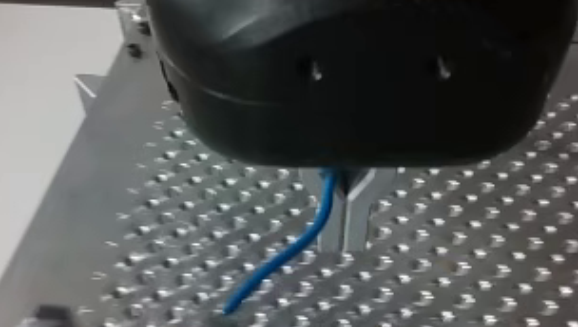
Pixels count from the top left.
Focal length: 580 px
- Point x=506, y=324 is how far from the camera? (in mm)
- 276 mm.
- What is the Euclidean distance between point x=506, y=324 and point x=103, y=160? (in mm)
- 247 mm.
- Depth to point x=502, y=240, please. (in mm)
- 313 mm.
